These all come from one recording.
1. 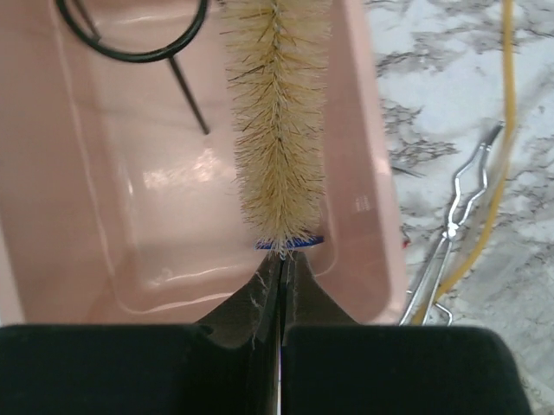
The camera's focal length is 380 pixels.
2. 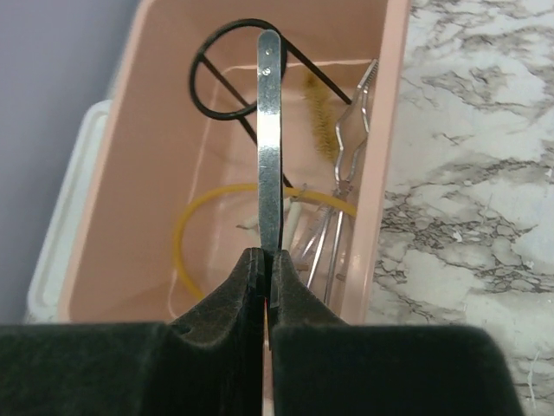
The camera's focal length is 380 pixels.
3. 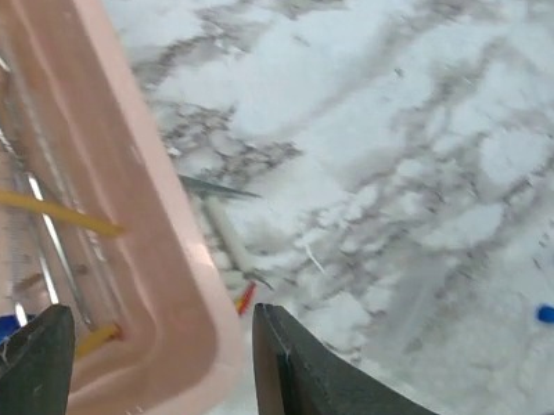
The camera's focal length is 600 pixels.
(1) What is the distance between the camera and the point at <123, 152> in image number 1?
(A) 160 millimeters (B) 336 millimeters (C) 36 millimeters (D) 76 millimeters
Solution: B
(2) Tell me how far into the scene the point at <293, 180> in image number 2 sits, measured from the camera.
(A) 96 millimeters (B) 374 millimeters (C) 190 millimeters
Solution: B
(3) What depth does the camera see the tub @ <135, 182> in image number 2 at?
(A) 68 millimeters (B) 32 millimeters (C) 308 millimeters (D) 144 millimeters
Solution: C
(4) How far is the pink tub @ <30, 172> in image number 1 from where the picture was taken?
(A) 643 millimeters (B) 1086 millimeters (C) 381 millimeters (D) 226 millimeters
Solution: D
